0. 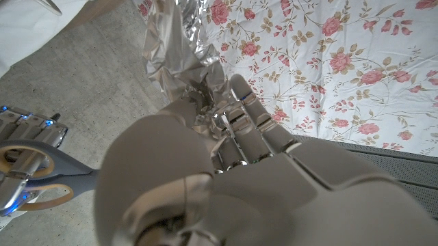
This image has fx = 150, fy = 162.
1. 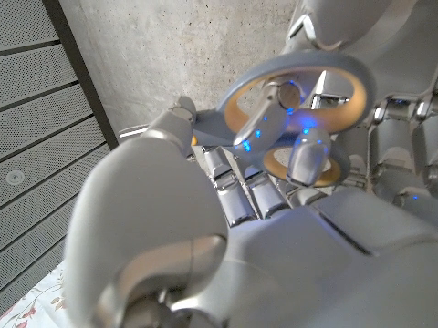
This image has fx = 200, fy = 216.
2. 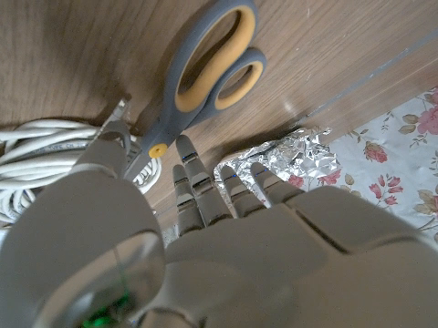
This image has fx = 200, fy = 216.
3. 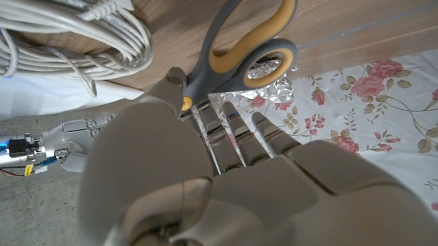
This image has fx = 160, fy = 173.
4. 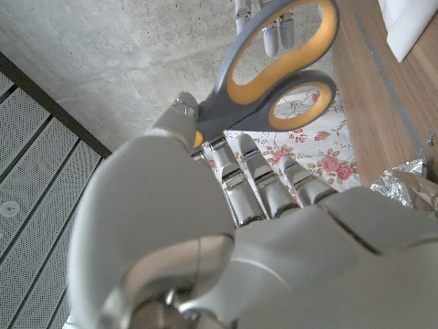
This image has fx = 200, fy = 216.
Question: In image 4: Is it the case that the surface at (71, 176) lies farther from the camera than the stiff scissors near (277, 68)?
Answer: Yes

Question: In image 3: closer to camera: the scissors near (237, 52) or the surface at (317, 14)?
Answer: The scissors near (237, 52), by the look of it.

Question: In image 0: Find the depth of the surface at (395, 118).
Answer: The surface at (395, 118) sits about 55.1 cm away.

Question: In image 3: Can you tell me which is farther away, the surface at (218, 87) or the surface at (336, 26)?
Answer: I think the surface at (336, 26).

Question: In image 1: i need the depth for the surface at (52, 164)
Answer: Looks like 119.0 cm.

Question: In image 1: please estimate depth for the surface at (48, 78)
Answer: Looks like 110.3 cm.

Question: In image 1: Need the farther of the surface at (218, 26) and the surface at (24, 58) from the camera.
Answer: The surface at (24, 58) lies farther out.

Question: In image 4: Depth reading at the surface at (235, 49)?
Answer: Depth: 11.2 cm.

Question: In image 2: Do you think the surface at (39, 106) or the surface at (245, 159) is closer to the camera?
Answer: That would be the surface at (39, 106).

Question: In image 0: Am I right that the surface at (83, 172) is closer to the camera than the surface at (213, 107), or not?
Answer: No

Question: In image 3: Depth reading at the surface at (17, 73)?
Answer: That's 17.3 cm.

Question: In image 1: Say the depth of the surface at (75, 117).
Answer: The depth is 125.5 cm.

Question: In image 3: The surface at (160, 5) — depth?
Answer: I'd estimate 15.6 cm.

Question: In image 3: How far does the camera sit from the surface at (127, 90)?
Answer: Estimated at 40.8 cm.

